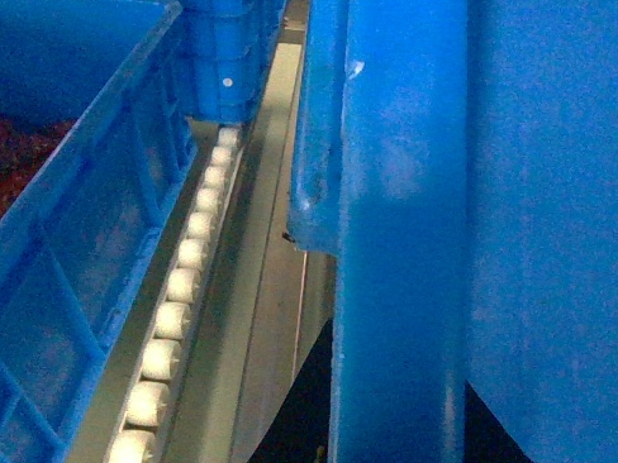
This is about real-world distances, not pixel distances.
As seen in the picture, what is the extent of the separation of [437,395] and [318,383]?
0.019 meters

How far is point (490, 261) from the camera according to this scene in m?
0.205

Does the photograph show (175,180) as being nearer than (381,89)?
No

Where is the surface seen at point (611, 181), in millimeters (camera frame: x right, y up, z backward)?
(130, 22, -214)

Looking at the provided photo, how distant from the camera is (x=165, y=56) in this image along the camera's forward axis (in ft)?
1.469

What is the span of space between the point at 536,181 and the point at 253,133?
1.511 ft

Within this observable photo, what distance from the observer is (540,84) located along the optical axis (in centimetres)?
21.9

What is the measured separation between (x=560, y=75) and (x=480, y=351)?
12.6 cm

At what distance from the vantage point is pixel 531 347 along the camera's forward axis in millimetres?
201

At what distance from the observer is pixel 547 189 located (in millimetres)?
211

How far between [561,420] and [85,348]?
0.306m

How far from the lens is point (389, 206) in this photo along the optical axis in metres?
0.064

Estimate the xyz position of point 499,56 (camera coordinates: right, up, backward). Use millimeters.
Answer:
(84, 78, -220)

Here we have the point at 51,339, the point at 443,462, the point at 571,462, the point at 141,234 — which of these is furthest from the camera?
the point at 141,234

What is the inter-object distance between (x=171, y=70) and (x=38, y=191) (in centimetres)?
22.2

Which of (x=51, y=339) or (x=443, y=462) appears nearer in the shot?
(x=443, y=462)

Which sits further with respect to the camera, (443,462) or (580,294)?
(580,294)

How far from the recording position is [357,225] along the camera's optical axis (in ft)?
0.211

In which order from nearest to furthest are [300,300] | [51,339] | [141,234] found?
[51,339]
[300,300]
[141,234]

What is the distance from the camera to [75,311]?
34.1 cm

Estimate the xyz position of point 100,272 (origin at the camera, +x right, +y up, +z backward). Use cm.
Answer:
(-15.3, -3.0, -38.0)

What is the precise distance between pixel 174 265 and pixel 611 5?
389 mm

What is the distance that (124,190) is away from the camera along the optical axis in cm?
40.9
